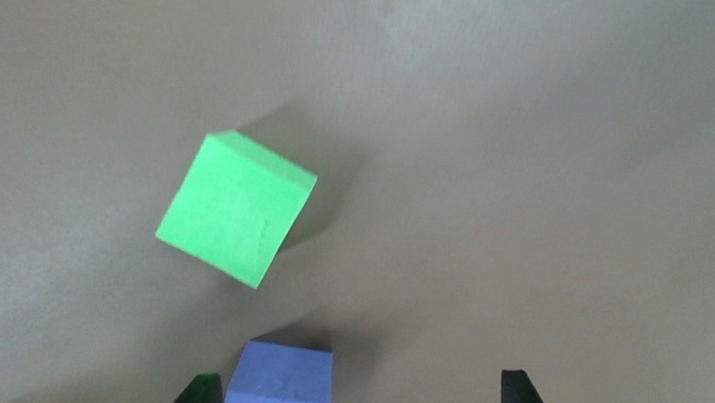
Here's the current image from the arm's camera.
After turning this image 90 degrees to the left, is the cube located at 239,199 in the bottom or top half?
Bottom
Which side of the image centre has room free of the cube located at 239,199, left or right?
Right
